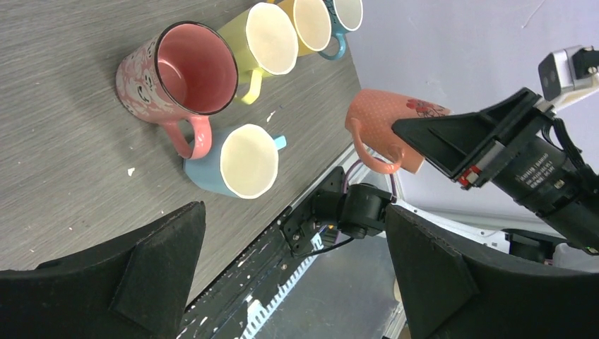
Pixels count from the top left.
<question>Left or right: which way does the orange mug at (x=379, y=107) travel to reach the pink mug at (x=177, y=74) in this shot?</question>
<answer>Left.</answer>
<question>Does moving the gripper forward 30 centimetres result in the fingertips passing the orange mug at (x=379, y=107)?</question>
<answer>Yes.</answer>
